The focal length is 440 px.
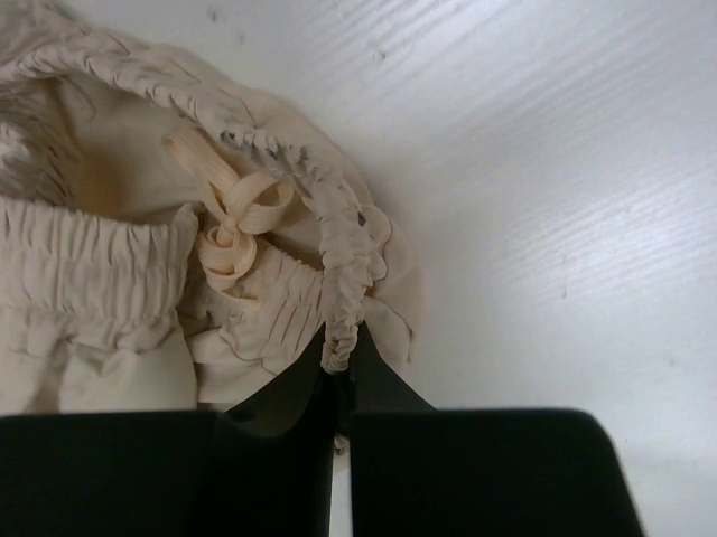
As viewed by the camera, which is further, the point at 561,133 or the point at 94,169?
the point at 94,169

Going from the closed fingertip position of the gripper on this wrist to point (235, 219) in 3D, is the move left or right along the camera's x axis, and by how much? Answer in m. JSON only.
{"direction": "left", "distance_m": 0.041}

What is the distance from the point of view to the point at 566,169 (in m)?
0.162

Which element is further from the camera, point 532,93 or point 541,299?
point 541,299

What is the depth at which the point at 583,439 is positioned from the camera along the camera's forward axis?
0.106 feet

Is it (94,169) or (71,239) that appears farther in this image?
(94,169)

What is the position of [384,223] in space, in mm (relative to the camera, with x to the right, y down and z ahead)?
(9, -18, 165)

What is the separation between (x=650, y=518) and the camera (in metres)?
0.216

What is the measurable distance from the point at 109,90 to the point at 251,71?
0.183 feet

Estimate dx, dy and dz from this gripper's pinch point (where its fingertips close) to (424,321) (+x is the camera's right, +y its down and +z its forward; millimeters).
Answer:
(33, 3, 49)

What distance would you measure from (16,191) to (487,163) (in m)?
0.175

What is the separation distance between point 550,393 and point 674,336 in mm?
55

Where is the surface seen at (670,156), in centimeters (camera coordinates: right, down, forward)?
(10.9, -4.1, 15.3)

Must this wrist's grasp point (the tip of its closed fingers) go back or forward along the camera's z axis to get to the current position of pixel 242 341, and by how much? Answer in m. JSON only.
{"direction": "forward", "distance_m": 0.033}

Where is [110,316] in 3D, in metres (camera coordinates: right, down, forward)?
(-0.092, 0.016, 0.162)

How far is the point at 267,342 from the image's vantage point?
0.590 ft

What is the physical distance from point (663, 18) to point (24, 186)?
8.97 inches

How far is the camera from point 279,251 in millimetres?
175

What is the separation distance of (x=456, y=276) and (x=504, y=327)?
0.032 metres

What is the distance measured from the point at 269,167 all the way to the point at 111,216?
0.083 metres

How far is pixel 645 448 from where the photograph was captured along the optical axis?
7.90 inches

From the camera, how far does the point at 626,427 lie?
0.199 meters

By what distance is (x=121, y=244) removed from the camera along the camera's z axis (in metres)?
0.153

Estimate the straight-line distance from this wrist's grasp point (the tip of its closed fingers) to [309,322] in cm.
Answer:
2.8

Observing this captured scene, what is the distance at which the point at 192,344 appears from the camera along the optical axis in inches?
7.34
